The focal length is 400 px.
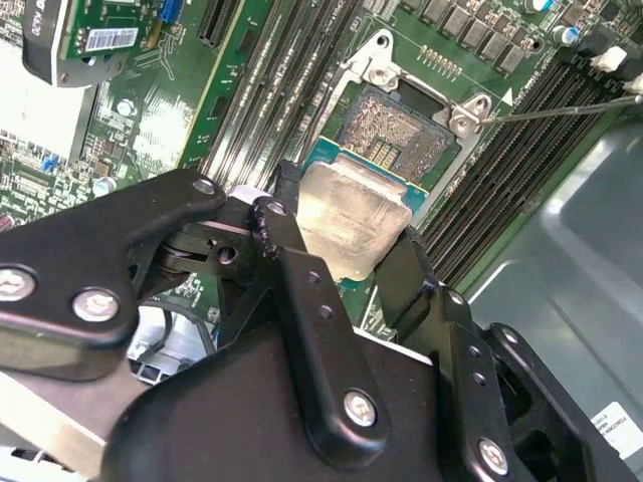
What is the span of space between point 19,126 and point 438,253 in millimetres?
222

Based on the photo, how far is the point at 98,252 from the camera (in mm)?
69

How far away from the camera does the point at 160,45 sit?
0.18 meters

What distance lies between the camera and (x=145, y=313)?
0.27 m

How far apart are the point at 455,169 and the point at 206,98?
0.408ft

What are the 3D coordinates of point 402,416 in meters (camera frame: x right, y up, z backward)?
(0.015, -0.033, -0.073)

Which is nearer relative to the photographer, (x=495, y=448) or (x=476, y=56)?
(x=495, y=448)

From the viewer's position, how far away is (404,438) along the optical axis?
69 millimetres

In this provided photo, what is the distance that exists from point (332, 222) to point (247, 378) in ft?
0.28

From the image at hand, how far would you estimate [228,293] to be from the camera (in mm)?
106

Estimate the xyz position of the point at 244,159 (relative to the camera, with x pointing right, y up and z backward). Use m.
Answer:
(-0.037, 0.040, -0.199)

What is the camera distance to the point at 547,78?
0.586 ft

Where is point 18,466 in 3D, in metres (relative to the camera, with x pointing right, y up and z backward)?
(-0.154, -0.117, -0.202)

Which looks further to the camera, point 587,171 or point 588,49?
point 587,171

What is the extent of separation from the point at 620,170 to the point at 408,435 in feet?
0.60

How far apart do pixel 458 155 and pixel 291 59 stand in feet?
0.30

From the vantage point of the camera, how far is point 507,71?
0.18 metres

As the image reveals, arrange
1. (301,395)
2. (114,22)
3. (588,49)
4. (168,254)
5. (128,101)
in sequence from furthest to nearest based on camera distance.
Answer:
(128,101), (588,49), (114,22), (168,254), (301,395)

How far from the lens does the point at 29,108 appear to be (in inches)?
7.18

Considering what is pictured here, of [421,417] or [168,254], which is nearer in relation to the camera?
[421,417]

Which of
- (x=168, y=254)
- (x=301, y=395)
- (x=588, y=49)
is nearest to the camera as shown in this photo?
(x=301, y=395)

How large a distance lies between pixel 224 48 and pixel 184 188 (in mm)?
76

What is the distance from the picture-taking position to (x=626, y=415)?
0.446ft
